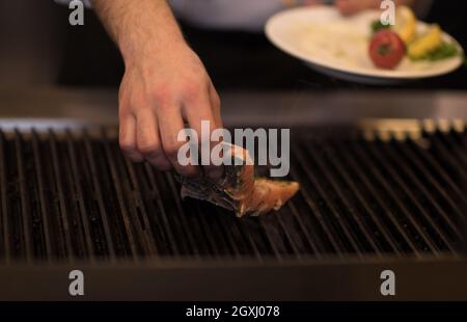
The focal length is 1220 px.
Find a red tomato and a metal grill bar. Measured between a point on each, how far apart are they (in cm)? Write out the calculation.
Red tomato: pixel (386, 49), depth ≈ 167.9 cm
Metal grill bar: pixel (98, 192), depth ≈ 139.9 cm
Difference across the image ≈ 41.2 cm
Depth difference = 167.9 − 139.9 = 28.0 cm
Straight-line distance = √(difference across the image² + depth difference²) = √(41.2² + 28.0²) = 49.8 cm
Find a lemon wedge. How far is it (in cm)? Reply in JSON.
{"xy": [405, 24], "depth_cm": 177.2}
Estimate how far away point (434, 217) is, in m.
1.410
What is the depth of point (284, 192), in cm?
139.0
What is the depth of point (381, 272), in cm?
127.0
